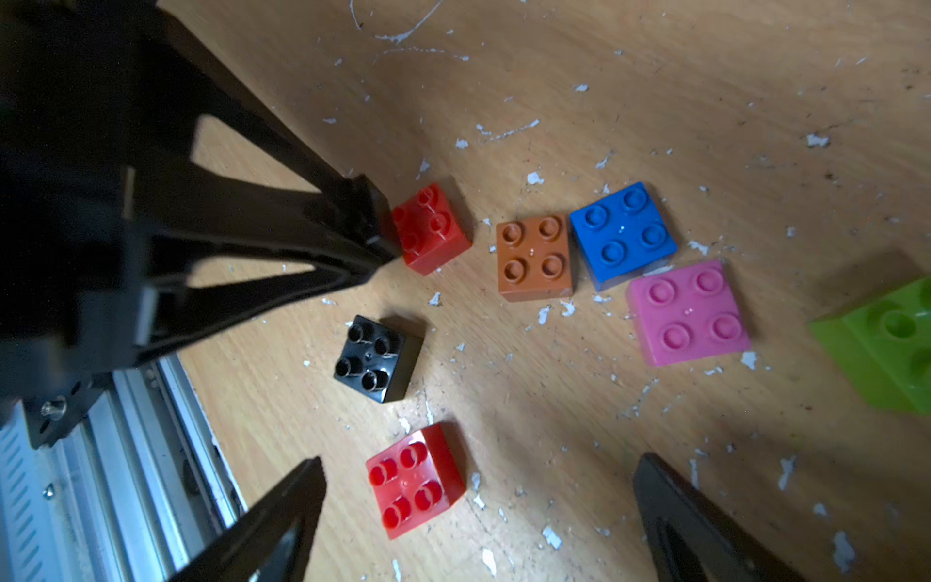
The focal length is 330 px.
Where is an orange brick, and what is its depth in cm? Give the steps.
Position in the image: (535, 269)
Endpoints: (497, 260), (569, 256)
Size in the image = √((569 - 497)² + (260 - 256)²) = 72 px
Physical size ≈ 3.1 cm
Distance from the camera = focal length × physical size / size in the image = 330 × 3.1 / 72 = 14.2 cm
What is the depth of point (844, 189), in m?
0.129
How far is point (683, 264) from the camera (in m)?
0.141
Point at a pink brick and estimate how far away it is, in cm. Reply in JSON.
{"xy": [683, 306], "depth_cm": 12.1}
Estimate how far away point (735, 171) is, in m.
0.142
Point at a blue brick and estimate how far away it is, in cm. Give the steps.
Position in the image: (622, 233)
Endpoints: (604, 198), (639, 274)
Size in the image = √((639 - 604)² + (274 - 198)²) = 84 px
Physical size ≈ 3.3 cm
Distance from the camera = focal length × physical size / size in the image = 330 × 3.3 / 84 = 13.0 cm
